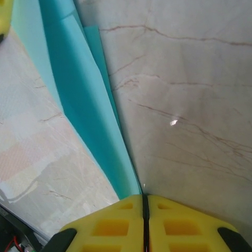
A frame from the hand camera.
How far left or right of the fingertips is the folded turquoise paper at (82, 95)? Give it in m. 0.025 metres to the left.
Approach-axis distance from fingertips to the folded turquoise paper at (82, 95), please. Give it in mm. 9 millimetres.
